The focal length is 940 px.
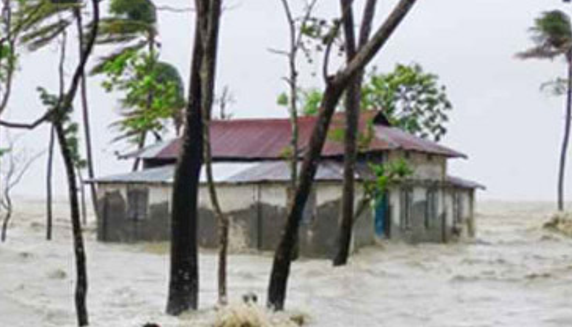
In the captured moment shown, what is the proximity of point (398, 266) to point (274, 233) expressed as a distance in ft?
17.5

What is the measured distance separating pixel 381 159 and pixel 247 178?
441 centimetres

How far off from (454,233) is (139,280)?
1621cm

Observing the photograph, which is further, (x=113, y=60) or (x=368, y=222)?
(x=368, y=222)

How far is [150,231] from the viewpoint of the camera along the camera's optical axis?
27244 mm

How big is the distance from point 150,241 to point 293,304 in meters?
14.9

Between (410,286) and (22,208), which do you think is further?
(22,208)

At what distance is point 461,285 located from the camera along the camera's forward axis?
1648 centimetres

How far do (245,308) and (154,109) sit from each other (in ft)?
13.2

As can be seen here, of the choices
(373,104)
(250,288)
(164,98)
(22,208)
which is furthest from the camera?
(22,208)

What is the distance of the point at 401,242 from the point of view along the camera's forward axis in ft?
89.1

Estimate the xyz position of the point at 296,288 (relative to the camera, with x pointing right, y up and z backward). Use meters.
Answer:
(0.16, -2.05, -15.57)

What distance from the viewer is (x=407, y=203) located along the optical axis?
2795 centimetres

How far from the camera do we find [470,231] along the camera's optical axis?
32.4m

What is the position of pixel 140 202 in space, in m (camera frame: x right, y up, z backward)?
(-4.29, -1.14, -27.53)

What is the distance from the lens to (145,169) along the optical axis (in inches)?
1223

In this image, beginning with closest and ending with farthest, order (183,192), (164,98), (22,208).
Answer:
1. (183,192)
2. (164,98)
3. (22,208)

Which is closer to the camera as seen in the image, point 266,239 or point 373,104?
point 266,239

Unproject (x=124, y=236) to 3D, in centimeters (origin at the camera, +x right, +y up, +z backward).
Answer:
(-477, -218, -2763)

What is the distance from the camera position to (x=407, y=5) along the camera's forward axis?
9216mm

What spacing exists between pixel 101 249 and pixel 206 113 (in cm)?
1621

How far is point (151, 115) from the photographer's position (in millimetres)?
12086

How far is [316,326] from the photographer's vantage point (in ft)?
34.2
